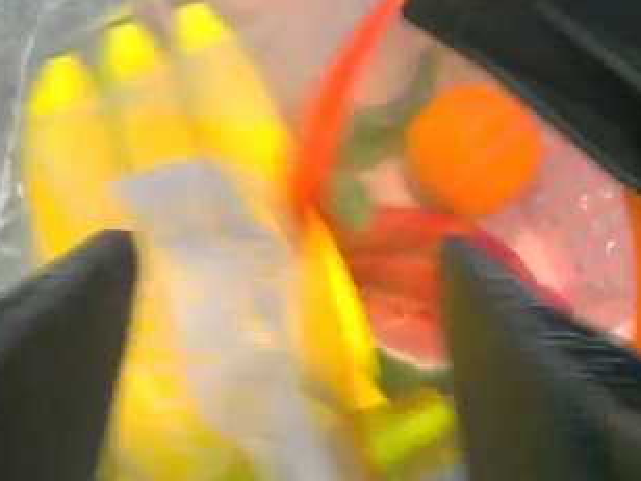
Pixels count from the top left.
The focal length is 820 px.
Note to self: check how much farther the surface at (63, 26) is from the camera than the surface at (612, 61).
My estimate is 25.3 centimeters.
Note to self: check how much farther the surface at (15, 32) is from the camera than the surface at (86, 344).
My estimate is 33.7 centimeters.
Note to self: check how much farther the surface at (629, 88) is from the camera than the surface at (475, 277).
My estimate is 7.7 centimeters.
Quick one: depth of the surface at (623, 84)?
That's 19.5 centimeters.
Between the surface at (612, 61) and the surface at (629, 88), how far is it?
0.9 centimeters or so.
